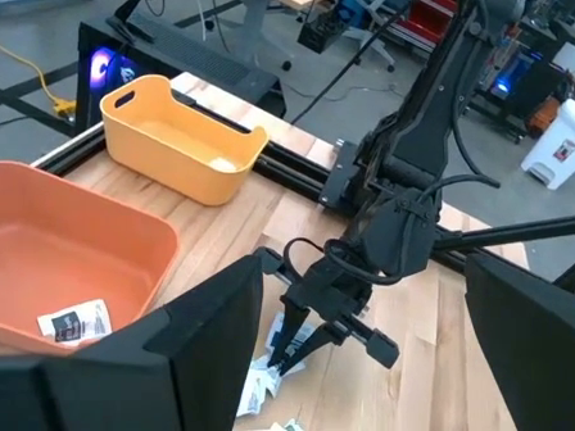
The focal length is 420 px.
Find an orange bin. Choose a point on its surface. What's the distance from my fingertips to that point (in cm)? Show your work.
Where the fingertips would meet: at (367, 276), depth ≈ 11.0 cm
Orange bin: at (34, 246), depth ≈ 42.6 cm
Ahead = object depth - fingertip depth = 42.6 - 11.0 = 31.6 cm
Right of the fingertips ≈ -31.6 cm
Down from the fingertips ≈ 2.5 cm
Total distance = √(ahead² + right² + down²) = √(31.6² + (-31.6)² + 2.5²) = 44.8 cm
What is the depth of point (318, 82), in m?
3.05
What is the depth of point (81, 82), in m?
1.22
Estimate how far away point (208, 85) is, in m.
0.79
